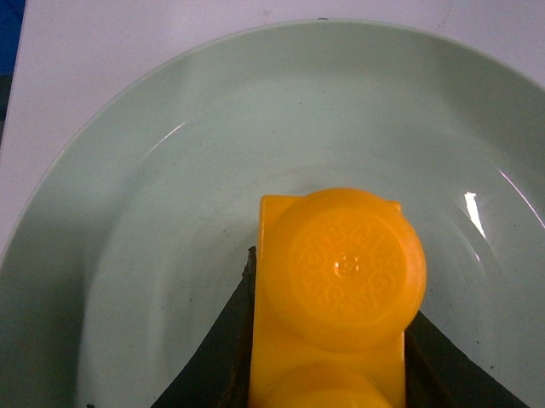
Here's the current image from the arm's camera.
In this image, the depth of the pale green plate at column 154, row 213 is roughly 11.0 cm.
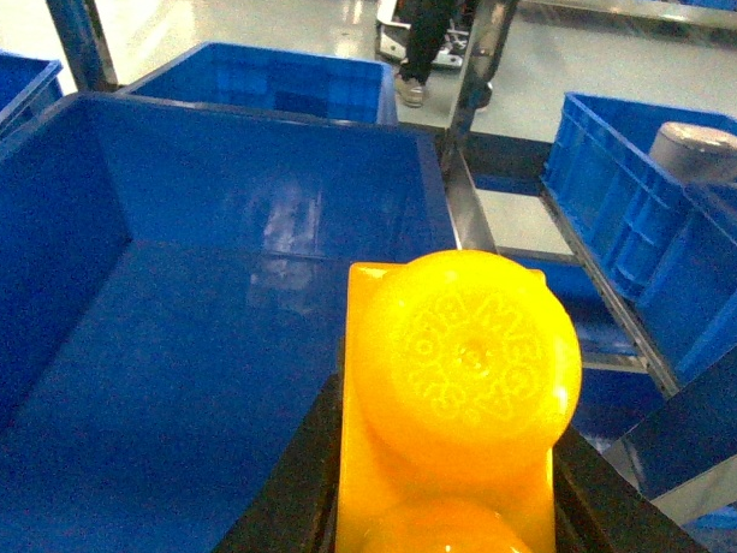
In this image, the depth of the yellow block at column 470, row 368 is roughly 6.4 cm.
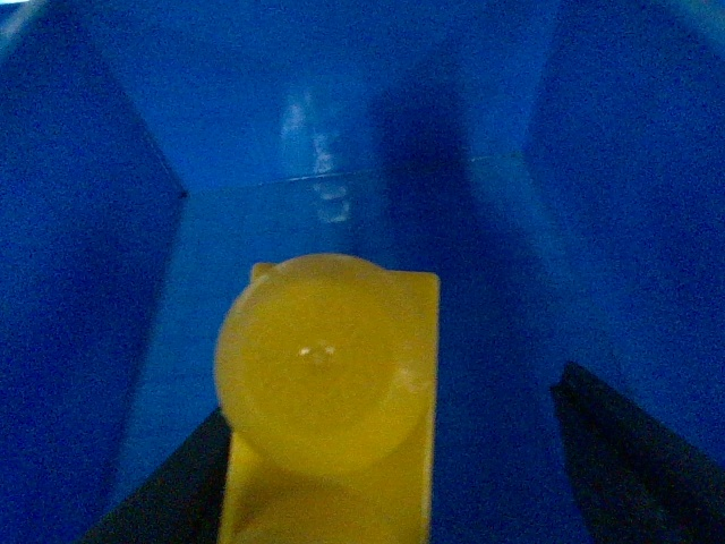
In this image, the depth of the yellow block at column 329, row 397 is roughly 6.5 cm.
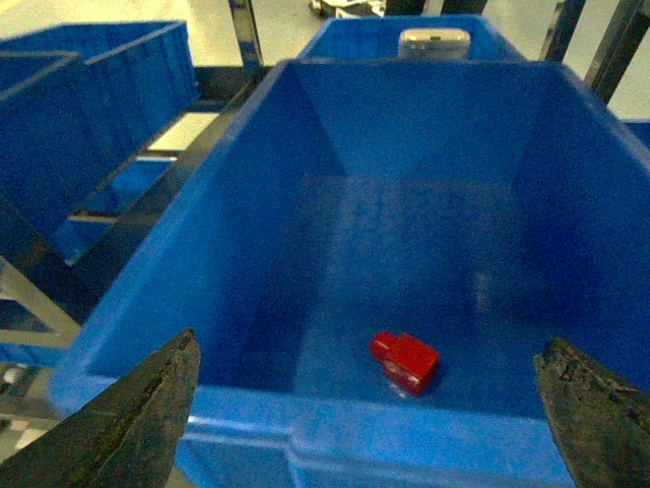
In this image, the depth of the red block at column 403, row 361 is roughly 34.6 cm.
